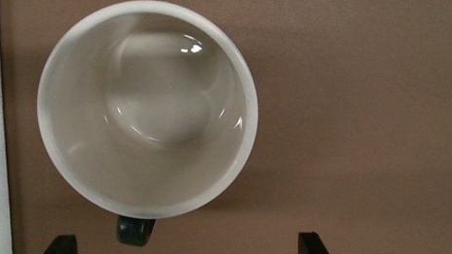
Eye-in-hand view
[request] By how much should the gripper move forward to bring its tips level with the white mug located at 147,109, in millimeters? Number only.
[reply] 89
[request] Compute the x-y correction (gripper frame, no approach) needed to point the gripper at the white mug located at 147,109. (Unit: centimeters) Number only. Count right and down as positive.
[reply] (-3.1, -4.5)
